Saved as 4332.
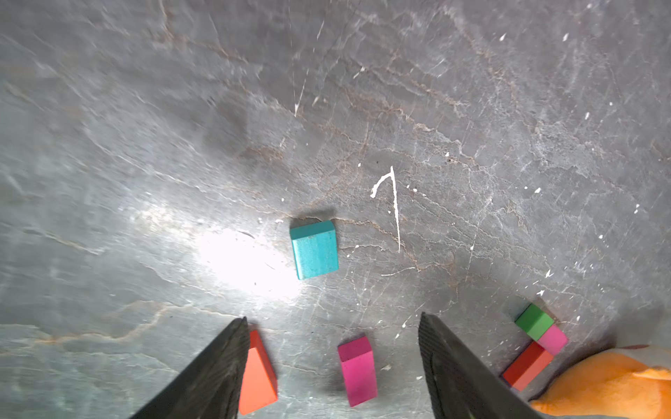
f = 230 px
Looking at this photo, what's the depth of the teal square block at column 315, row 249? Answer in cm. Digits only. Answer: 15.4
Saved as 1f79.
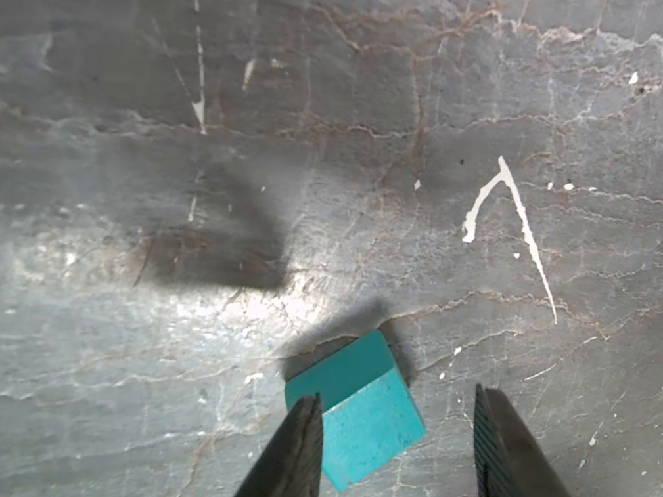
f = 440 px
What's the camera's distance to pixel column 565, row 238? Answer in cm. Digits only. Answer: 13.2
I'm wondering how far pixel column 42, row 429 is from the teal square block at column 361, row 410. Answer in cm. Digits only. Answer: 7.3
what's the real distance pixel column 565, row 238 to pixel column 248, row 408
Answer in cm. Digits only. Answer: 10.4
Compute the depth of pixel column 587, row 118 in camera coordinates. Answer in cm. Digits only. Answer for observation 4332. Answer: 20.2
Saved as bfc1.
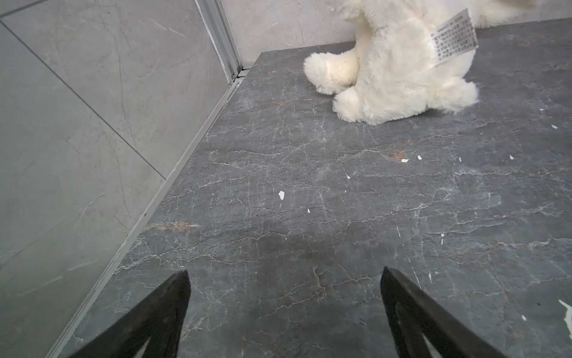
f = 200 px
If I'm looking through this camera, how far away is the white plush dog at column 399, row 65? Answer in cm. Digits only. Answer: 17.9
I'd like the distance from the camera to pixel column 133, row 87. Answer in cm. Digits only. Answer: 28.3
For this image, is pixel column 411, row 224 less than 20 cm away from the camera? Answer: yes
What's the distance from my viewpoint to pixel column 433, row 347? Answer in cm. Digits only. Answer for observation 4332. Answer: 8.4
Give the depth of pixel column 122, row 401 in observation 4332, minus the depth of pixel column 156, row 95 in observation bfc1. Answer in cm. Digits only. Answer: -14.3
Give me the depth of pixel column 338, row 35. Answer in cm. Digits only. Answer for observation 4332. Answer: 13.2
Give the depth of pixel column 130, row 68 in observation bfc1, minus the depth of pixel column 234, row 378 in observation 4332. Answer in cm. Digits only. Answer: 19.4
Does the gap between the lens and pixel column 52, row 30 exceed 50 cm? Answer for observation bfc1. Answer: no
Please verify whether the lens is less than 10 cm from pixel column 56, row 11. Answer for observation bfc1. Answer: no
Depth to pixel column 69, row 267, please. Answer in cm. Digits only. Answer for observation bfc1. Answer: 22.4
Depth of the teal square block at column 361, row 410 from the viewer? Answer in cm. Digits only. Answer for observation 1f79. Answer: 12.2
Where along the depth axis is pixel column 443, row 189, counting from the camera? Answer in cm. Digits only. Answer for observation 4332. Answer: 18.5
